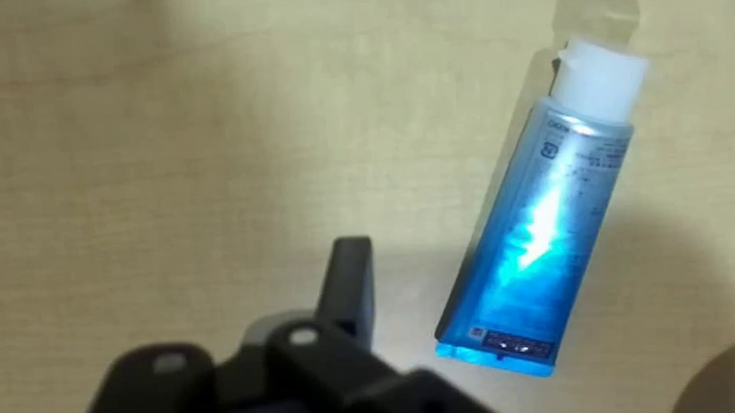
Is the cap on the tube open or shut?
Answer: The cap appears to be shut.
What's the depth of the spot at pixel (412, 191) in this frame, in meters?
Answer: 0.316 meters
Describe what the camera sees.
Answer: A shiny blue and silver squeeze tube with a white cap lies on a pale wood-grain surface, towards the right. Black gripper parts reach in from the bottom edge, out of focus. A dark, rounded shape is partly visible in the bottom right corner.
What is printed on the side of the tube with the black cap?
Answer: The cap is white, not black; the print is too blurry to read.
whats closer to the camera the spot at pixel (95, 363) or the blue tube at (538, 231)
Answer: the blue tube at (538, 231)
Estimate the camera's range to the spot at pixel (77, 276). (Unit: meters)
Answer: 0.332 meters
